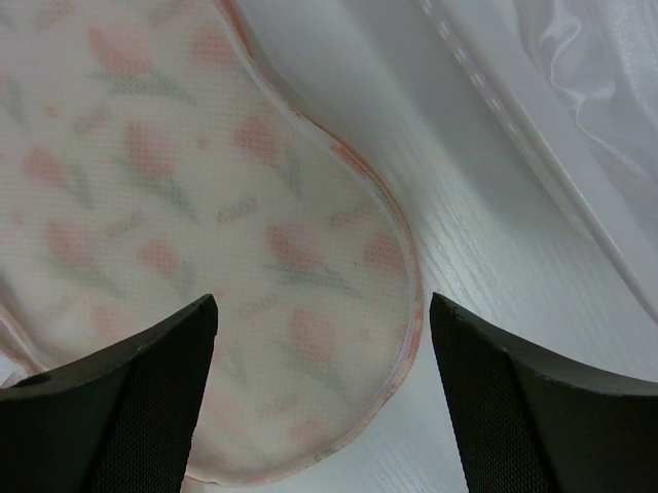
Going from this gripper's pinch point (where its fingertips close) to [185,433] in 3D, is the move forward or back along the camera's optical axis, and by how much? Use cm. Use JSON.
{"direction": "back", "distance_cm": 3.3}

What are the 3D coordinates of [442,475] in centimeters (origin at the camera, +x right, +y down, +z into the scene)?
(6.3, 12.4, 21.6)

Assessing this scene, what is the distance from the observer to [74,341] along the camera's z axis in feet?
0.695

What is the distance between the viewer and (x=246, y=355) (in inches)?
8.11

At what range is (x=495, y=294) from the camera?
0.194 metres

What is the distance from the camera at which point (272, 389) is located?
20.8cm

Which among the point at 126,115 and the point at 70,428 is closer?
the point at 70,428

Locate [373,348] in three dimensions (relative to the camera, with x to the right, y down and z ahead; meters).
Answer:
(0.023, 0.051, 0.202)

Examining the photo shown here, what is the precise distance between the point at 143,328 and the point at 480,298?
0.172 metres

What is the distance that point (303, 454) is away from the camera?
0.216m

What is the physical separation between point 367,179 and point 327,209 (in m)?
0.023

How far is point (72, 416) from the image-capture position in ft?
0.215

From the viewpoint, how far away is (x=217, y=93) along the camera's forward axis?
18.3 cm

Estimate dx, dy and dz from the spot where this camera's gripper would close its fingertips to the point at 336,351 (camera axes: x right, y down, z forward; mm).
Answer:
(7, 32, 54)

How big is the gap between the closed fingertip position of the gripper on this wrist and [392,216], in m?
0.061

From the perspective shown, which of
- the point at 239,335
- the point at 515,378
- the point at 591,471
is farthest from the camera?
the point at 239,335

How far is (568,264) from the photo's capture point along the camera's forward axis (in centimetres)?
18.9

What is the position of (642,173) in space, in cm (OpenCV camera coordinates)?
(12.4, -2.9, 15.7)

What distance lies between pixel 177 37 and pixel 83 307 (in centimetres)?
14.2

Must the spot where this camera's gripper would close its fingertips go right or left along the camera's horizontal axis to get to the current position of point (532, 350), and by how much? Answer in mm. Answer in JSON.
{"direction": "right", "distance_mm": 49}

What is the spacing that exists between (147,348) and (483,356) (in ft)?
0.267

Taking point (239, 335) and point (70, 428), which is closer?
point (70, 428)

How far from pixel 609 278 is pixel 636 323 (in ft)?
0.089

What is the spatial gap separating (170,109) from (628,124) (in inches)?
7.53

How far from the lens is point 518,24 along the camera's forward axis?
15.2 centimetres

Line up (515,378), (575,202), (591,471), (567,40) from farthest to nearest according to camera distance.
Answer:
1. (575,202)
2. (567,40)
3. (515,378)
4. (591,471)

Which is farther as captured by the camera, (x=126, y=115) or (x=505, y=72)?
(x=126, y=115)
